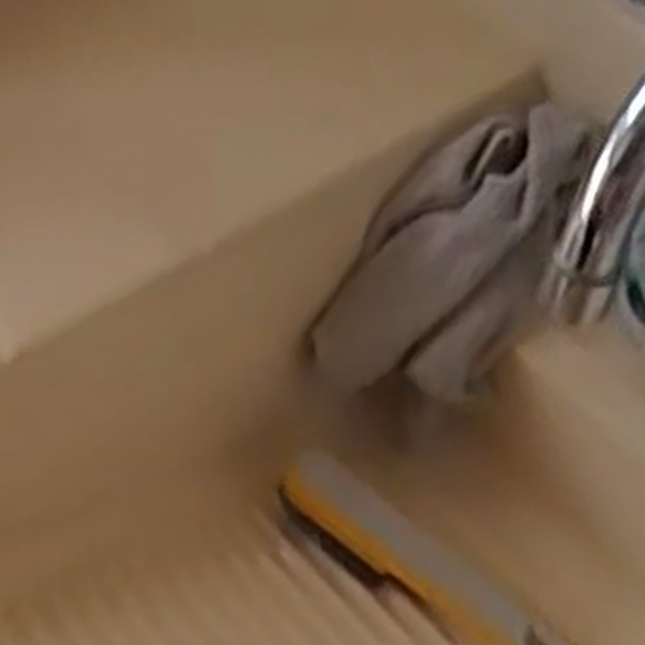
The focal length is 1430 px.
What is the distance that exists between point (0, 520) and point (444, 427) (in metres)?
0.22

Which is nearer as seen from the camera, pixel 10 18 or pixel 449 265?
pixel 449 265

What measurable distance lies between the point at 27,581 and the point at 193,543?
3.44 inches

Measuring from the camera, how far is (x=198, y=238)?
645 mm

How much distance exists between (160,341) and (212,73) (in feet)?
0.50

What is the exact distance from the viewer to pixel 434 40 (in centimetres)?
73.9

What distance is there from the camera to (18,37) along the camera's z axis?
74.3 cm

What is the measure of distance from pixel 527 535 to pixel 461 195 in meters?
0.17

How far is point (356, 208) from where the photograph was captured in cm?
69.0

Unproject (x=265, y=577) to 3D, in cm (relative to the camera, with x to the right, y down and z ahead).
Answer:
(-2.8, 12.2, 69.3)

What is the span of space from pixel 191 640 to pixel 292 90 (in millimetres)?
276

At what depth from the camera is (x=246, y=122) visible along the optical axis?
700 mm

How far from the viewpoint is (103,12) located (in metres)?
0.75

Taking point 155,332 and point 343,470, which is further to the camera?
point 343,470

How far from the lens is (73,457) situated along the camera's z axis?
64.1 centimetres

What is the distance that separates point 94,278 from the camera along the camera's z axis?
2.100 feet

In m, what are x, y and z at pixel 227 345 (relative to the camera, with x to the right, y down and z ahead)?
(-0.045, 0.011, 0.676)

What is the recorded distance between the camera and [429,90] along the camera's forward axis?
0.73m

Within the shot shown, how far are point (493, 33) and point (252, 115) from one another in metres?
0.13

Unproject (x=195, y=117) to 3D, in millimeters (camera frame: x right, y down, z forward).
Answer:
(-63, -101, 695)
